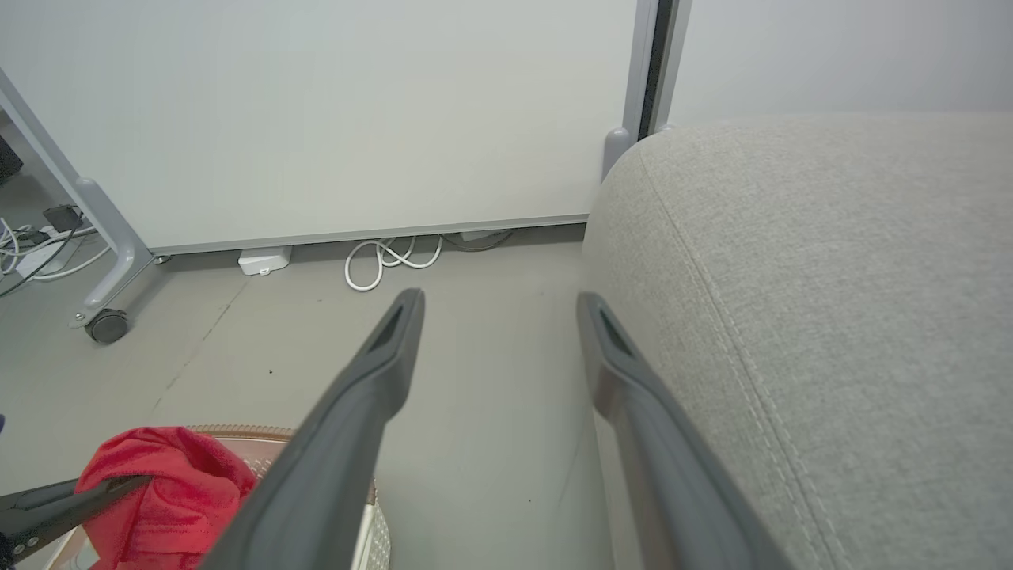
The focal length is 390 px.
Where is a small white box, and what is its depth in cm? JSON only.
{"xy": [265, 260], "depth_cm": 79.5}
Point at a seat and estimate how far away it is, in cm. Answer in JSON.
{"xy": [831, 278], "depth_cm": 18.5}
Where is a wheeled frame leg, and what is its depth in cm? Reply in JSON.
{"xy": [107, 324], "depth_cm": 67.1}
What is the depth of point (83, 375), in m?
0.63
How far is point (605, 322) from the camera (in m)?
0.09
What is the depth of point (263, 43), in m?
0.53
